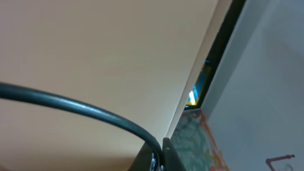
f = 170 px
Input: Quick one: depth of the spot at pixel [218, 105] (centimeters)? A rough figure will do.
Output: 285 centimeters
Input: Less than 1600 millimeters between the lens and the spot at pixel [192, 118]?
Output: No
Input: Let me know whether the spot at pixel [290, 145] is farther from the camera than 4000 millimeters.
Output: No
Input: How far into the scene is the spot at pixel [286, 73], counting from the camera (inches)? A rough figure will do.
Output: 67 inches
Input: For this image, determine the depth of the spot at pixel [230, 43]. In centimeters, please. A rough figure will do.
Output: 229 centimeters
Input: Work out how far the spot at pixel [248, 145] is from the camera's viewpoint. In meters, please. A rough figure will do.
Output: 2.38 meters
